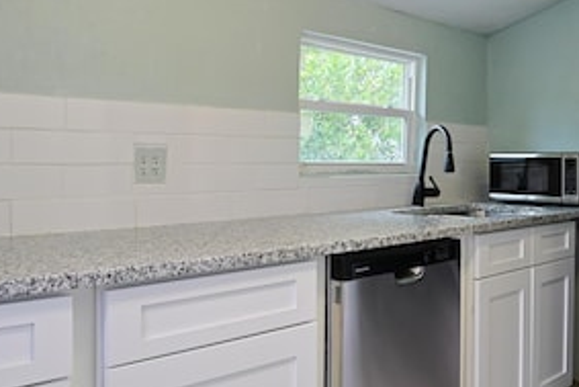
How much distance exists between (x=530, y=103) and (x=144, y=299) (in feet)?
8.45

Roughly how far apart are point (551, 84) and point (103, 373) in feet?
8.86

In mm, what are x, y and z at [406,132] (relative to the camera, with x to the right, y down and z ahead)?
(576, -318, 2856)

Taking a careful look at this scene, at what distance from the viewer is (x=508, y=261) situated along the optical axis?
2.21 metres

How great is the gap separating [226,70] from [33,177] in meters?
0.80

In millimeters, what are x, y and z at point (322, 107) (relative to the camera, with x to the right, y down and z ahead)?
(131, -377, 2401)

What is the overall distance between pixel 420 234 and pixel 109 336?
1012mm

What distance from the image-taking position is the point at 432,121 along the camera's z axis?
9.44 feet

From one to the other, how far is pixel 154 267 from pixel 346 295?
0.63m

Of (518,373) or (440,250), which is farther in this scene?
(518,373)

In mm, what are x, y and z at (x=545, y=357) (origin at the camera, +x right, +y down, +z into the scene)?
(1052, 678, 2465)

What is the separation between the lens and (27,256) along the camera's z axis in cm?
119

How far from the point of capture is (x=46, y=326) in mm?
1024

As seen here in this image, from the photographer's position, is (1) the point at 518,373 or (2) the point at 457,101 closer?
(1) the point at 518,373

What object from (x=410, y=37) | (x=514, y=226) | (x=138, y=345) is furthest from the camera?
(x=410, y=37)

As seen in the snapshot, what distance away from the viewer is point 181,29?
1844mm

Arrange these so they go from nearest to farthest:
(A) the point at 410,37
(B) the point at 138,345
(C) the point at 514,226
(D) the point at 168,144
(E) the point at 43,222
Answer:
1. (B) the point at 138,345
2. (E) the point at 43,222
3. (D) the point at 168,144
4. (C) the point at 514,226
5. (A) the point at 410,37

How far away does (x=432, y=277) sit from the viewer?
1.83m

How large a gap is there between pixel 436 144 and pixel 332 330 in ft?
5.52

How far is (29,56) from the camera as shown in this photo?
1.50 m

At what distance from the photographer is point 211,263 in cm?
125

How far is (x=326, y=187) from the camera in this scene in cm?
236
